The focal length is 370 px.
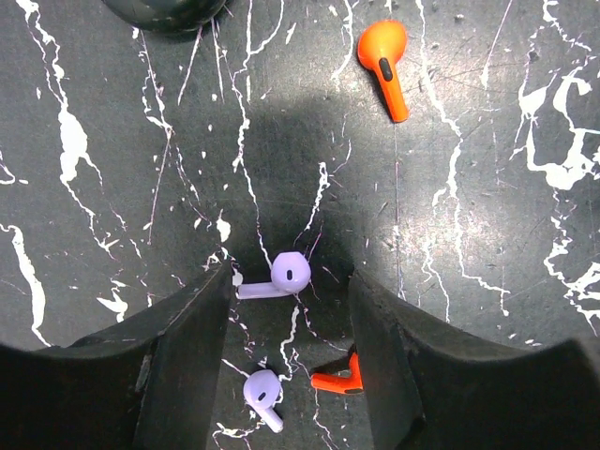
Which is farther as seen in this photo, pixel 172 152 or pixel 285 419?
pixel 285 419

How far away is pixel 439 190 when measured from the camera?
5.53 inches

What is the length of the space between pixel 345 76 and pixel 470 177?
0.060 meters

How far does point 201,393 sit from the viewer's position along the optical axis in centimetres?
10.1

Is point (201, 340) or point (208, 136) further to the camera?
point (208, 136)

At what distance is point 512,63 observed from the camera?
0.127 m

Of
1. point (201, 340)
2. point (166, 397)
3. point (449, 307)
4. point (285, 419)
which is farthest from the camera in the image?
point (285, 419)

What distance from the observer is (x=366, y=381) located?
0.111m

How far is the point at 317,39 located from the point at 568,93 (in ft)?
0.298

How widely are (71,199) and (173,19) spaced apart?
8.4cm

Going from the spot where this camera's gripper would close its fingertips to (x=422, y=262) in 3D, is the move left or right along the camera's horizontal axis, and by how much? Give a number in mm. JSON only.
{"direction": "right", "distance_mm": 54}

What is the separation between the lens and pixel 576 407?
0.034m

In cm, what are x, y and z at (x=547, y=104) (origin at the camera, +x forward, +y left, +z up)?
(13.0, -9.1, 4.4)

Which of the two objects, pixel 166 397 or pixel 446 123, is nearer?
pixel 166 397

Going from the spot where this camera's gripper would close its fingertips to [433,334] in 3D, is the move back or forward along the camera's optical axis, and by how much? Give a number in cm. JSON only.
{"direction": "back", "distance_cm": 7.0}

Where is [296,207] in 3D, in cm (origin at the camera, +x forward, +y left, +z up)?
(14.6, -0.1, 0.8)

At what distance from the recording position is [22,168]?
0.488 feet

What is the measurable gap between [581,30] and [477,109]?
4.0 cm

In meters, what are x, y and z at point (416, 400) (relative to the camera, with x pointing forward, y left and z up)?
(0.066, -0.022, -0.031)

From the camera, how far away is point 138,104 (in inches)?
5.48

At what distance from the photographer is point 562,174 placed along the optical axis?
0.136m

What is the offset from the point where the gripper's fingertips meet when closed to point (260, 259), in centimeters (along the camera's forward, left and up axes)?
(0.3, 1.2, 0.6)

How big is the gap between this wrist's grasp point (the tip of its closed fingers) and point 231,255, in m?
0.025

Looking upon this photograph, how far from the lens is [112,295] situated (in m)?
0.162

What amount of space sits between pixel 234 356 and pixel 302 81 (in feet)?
0.393

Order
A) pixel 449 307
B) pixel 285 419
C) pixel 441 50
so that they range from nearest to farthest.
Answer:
pixel 441 50
pixel 449 307
pixel 285 419

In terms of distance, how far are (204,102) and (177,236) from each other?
0.180ft
